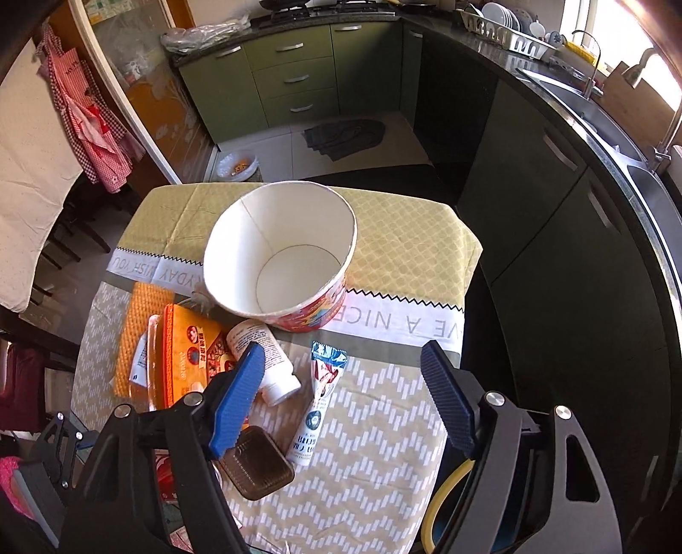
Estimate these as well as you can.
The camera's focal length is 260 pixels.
- Estimate the depth separation of the surface at (x=286, y=155) relative to the surface at (x=348, y=378). Answer in centimeters. Just the number.
= 121.3
- What's the camera depth reading for the surface at (x=543, y=214), in centimeters? Just the number.
= 53.0
- Taking the surface at (x=212, y=257) as the closer one, how much farther is the surface at (x=489, y=148), in centimeters? Just the number.
= 48.1
- distance camera the surface at (x=202, y=187)
Answer in centimeters. Just the number.
= 40.0
- how far the surface at (x=348, y=378) from the surface at (x=396, y=113)
Answer in centimeters. Just the number.
= 178.6
- Using depth, how far is the surface at (x=286, y=155) from the surface at (x=212, y=257), in centimeters? Just the number.
= 148.2
